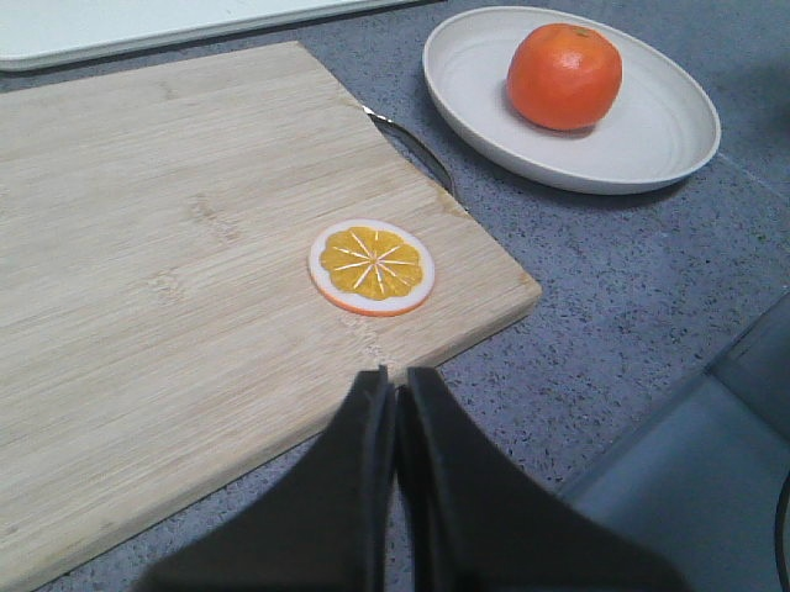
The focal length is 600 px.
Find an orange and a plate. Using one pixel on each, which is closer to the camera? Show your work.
Orange: pixel (565, 67), depth ≈ 36.8 cm
Plate: pixel (659, 132), depth ≈ 42.3 cm
Compare the depths: 36.8 < 42.3
Closer: orange
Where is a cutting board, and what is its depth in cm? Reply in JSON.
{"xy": [174, 348], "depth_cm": 23.8}
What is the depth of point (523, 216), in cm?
35.0
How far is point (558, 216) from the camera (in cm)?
35.4
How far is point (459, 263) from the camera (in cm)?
29.2
